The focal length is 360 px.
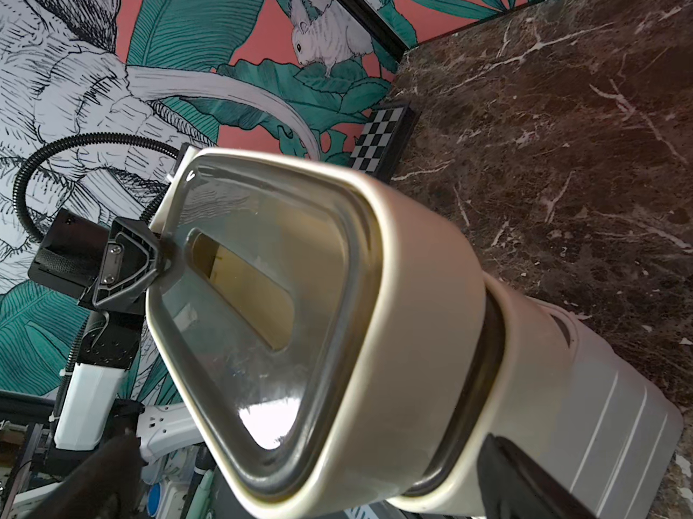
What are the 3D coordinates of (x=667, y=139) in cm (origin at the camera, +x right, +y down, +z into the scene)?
(35.0, -12.5, 44.1)

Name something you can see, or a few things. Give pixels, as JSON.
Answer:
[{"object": "box", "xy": [408, 306]}]

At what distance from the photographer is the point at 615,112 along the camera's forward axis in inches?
19.30

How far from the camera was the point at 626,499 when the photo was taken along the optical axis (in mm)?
310

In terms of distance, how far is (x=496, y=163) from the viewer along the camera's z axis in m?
0.591

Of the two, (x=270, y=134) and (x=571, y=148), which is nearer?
(x=571, y=148)

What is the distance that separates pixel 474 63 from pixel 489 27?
0.071m

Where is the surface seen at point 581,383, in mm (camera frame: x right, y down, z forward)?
(128, 63, 219)

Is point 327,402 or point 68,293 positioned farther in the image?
point 68,293

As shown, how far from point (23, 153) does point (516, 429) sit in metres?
0.767

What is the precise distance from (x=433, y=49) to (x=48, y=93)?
2.498 ft

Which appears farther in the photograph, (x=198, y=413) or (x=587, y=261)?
(x=587, y=261)

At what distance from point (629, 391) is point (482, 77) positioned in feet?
1.863

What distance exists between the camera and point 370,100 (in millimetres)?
928

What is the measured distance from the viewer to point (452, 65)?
2.445ft

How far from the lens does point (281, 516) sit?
11.4cm

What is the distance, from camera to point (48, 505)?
0.209 ft

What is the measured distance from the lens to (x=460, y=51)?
2.434ft
